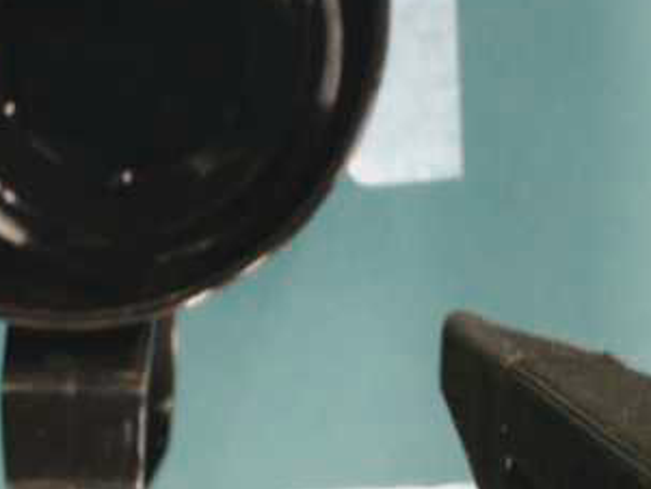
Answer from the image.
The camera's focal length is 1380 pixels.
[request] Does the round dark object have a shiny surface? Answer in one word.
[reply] Yes
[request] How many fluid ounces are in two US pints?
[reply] 32 fluid ounces
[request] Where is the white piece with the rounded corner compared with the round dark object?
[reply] The white piece is next to the round dark object, on its right side.
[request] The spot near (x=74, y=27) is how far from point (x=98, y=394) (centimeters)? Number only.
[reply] 7.3
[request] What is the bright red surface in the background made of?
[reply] The background surface isn't red; it's a blue-green teal colour.
